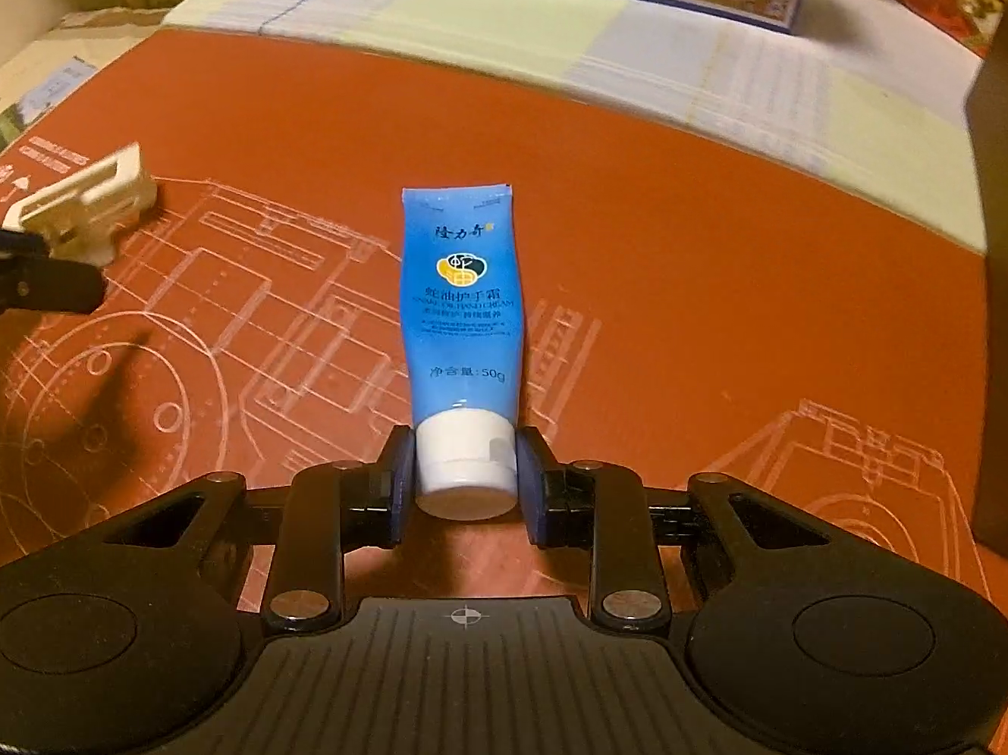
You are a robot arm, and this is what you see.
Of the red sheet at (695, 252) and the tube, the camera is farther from the red sheet.
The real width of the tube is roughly 3.2 cm.
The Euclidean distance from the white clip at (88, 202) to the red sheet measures 26.2 cm.
